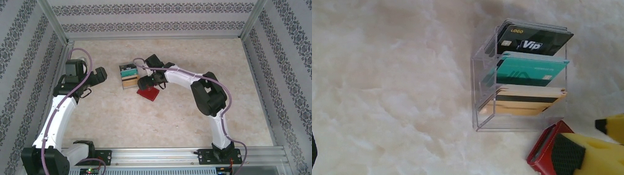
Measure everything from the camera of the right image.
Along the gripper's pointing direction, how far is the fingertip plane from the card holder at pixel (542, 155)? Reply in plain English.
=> For the fingertips to be even with the card holder at pixel (542, 155), the arm must advance 14.8 cm.
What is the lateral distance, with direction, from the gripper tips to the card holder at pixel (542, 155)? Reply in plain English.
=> Taken left-right from the claw, the card holder at pixel (542, 155) is located 13.7 cm to the right.
